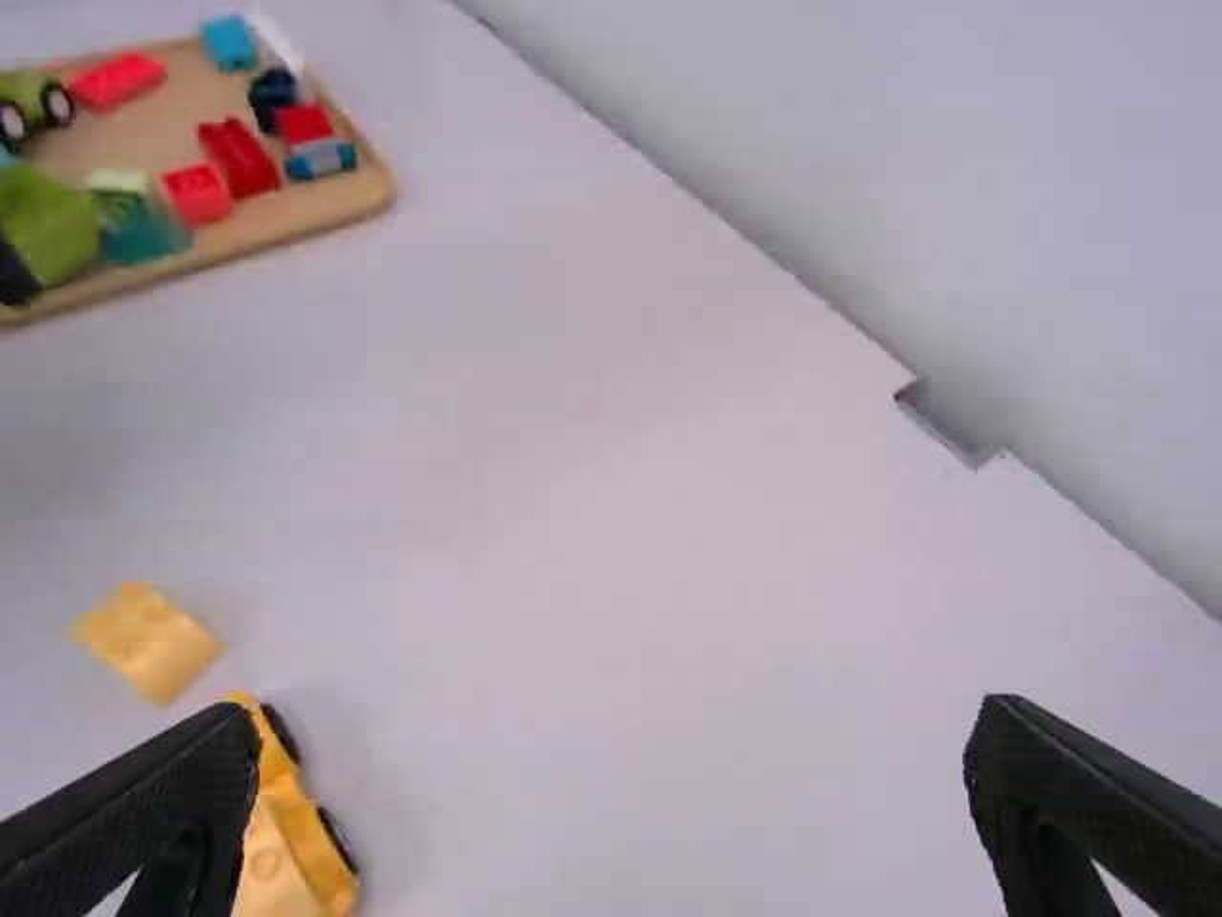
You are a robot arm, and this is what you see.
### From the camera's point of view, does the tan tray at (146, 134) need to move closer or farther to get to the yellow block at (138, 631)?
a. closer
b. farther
a

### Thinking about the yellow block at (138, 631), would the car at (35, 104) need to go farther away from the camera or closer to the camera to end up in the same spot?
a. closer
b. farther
a

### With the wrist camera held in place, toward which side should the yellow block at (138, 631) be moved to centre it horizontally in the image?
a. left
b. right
b

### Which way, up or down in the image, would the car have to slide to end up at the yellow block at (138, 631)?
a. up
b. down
b

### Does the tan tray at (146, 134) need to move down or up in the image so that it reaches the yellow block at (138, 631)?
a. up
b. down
b

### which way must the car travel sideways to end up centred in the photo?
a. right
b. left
a

